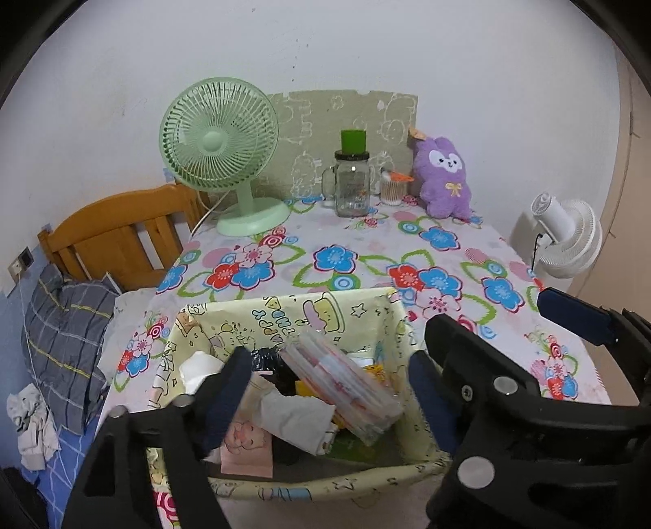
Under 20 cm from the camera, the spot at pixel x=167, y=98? no
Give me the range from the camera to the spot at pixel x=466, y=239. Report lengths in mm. 455 mm
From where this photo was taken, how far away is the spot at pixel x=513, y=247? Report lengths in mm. 765 mm
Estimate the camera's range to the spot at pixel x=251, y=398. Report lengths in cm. 16.6 cm
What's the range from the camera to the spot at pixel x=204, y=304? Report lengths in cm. 20.3 cm
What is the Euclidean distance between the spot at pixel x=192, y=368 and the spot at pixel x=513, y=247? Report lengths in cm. 103.5 cm
